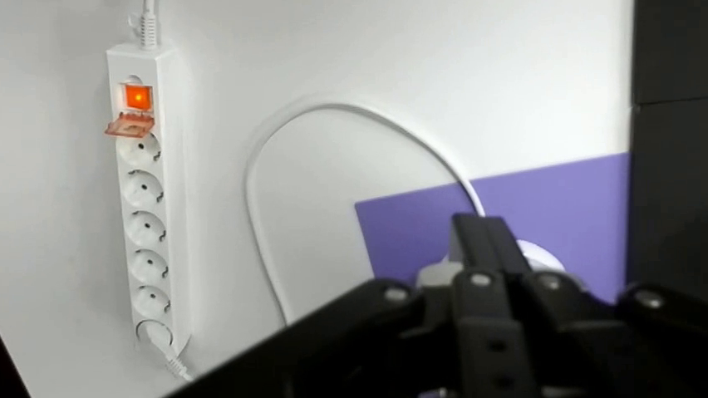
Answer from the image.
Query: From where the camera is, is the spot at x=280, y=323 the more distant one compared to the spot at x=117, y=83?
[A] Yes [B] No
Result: A
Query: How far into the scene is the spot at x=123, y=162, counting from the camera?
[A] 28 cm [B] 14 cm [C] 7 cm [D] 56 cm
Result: D
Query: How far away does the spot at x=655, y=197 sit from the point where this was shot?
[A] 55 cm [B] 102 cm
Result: A
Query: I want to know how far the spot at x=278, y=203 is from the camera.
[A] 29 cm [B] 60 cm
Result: B
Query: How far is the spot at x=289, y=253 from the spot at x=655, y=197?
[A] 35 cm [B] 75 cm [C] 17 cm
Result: A
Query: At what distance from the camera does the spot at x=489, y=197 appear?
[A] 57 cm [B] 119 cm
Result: A
